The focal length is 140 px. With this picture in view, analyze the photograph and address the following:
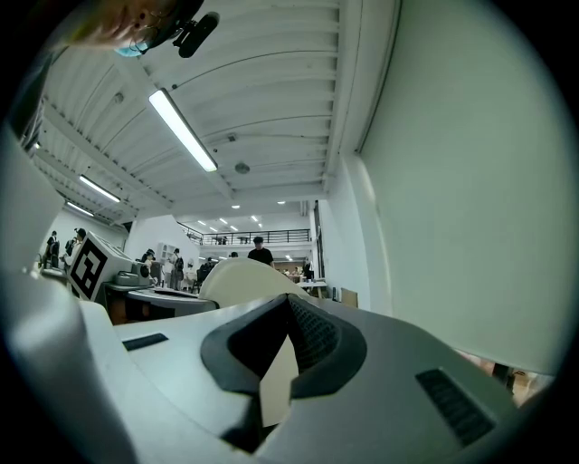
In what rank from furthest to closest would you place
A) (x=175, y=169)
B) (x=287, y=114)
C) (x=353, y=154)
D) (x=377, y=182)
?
(x=175, y=169), (x=353, y=154), (x=287, y=114), (x=377, y=182)

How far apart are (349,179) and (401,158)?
611mm

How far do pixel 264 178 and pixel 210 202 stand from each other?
1362 millimetres

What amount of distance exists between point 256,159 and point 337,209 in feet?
4.737

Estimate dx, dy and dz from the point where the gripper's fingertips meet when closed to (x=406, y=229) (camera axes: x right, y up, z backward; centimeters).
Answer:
(83.8, 4.9, -69.1)

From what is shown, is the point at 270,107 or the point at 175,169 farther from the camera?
the point at 175,169

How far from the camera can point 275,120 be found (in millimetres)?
1347

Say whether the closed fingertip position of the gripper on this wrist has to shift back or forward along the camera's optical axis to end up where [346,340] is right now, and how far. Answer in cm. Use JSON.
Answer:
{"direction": "back", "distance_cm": 5.1}

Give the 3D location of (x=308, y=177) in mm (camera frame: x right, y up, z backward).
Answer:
(339, 946, -2371)

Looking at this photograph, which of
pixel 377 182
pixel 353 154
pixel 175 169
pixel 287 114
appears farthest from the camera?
pixel 175 169

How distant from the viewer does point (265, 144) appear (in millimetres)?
1670

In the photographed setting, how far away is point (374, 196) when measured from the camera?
48.21 inches

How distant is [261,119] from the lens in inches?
51.47

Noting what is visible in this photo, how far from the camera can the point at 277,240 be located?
4.418 m

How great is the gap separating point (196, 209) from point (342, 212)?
2997mm

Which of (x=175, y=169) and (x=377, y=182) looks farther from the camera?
(x=175, y=169)

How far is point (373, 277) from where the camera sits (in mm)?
1013

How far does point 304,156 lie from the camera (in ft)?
6.241

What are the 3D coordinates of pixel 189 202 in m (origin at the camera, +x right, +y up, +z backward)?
(-2.406, 0.636, -2.783)

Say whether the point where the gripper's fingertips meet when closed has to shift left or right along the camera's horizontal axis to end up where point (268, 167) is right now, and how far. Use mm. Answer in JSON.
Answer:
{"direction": "left", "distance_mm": 354}

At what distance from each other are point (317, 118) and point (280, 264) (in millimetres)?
4054

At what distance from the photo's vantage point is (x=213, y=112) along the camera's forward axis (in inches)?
44.52

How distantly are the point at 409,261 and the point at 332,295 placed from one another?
5.871 feet

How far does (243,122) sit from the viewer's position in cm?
132.7

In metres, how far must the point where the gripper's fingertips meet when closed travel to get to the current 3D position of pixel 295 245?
4.242

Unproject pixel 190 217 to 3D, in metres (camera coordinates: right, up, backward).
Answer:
(-2.885, 0.350, -3.406)

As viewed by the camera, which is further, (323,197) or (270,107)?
(323,197)
